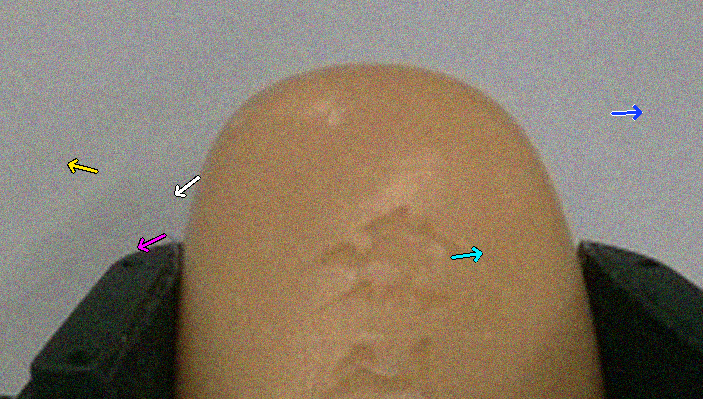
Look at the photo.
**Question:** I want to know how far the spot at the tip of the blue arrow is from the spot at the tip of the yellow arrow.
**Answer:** Approximately 6.5 inches

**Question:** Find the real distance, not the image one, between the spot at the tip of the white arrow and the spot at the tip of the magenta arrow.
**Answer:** Approximately 0.7 inches

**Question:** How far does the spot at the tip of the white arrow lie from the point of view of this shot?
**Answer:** Approximately 7.0 inches

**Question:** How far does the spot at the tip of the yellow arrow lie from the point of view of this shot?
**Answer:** Approximately 7.1 inches

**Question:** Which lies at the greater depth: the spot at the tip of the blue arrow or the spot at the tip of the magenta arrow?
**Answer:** The spot at the tip of the blue arrow

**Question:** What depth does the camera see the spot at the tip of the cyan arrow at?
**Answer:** Approximately 3.2 inches

